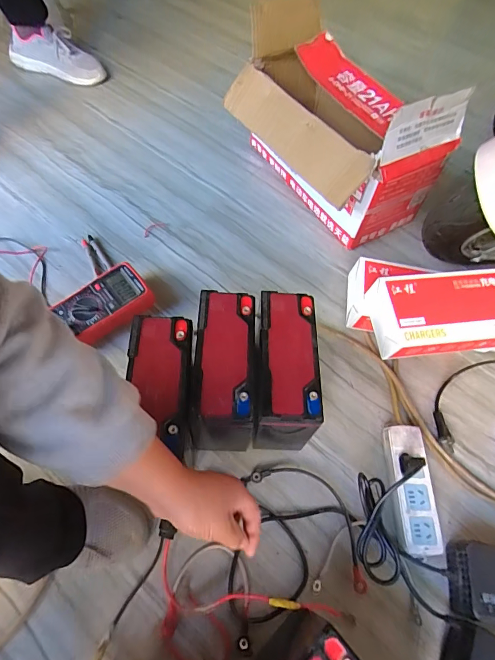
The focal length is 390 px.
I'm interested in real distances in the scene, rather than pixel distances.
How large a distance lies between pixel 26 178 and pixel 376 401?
32.79 inches

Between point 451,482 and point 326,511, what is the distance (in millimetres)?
194

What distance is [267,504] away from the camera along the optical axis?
55.1 centimetres

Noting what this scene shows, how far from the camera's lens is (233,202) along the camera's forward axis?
0.819 meters

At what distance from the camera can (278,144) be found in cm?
74.7

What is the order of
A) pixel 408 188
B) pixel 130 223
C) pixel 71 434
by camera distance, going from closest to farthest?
1. pixel 71 434
2. pixel 408 188
3. pixel 130 223

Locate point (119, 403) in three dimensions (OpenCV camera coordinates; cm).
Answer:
(-10.8, 6.2, 32.7)

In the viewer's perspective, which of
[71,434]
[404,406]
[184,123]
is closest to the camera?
[71,434]

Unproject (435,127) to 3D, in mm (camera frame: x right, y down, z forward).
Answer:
(311, -335, 636)

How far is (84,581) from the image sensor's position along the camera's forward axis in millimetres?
488

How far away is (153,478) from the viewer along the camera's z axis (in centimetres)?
34.5

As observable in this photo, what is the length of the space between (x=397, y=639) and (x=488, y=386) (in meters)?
0.406

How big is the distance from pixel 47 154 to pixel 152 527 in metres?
0.792

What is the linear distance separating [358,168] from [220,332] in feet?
1.307

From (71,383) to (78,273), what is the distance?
48.8 centimetres

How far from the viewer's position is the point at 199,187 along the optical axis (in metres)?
0.833

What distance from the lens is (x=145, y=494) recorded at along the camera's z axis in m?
0.349

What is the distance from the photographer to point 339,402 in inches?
24.66

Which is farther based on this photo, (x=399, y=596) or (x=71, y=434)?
(x=399, y=596)

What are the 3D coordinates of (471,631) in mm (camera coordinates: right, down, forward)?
(265, 355, 459)

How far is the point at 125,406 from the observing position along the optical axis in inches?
13.07

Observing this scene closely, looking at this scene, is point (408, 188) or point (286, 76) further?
point (286, 76)

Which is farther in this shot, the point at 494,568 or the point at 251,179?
the point at 251,179
